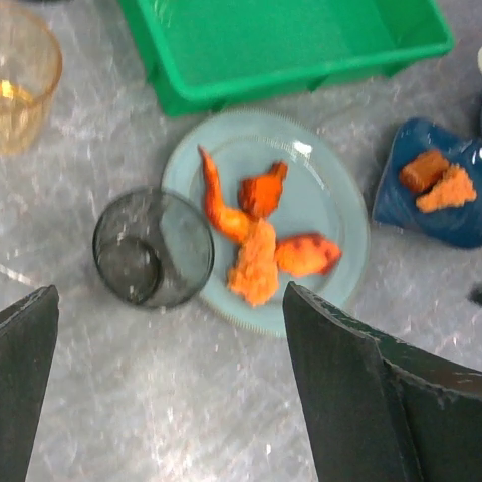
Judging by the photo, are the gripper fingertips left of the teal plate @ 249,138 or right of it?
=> left
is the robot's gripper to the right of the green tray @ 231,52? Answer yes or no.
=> No.
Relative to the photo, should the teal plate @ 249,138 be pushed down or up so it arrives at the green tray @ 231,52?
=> up
